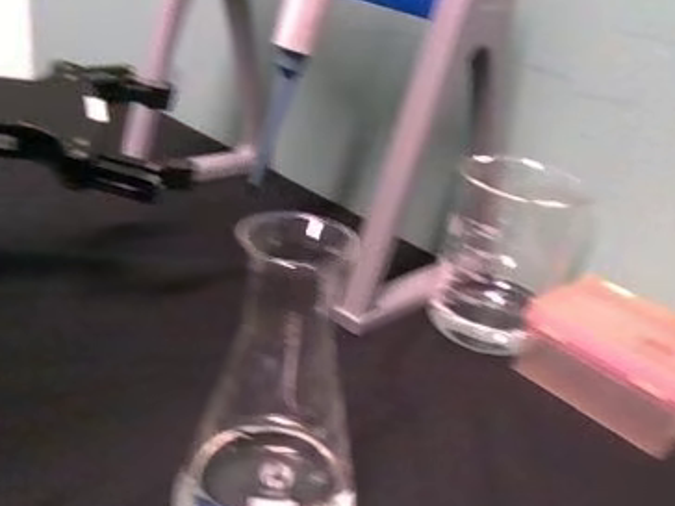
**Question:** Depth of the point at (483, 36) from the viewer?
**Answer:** 469 millimeters

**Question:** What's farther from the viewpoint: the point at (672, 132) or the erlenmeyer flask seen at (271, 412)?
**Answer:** The point at (672, 132)

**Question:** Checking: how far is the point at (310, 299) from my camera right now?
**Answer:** 271 millimeters

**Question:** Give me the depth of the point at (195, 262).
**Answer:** 562 millimeters

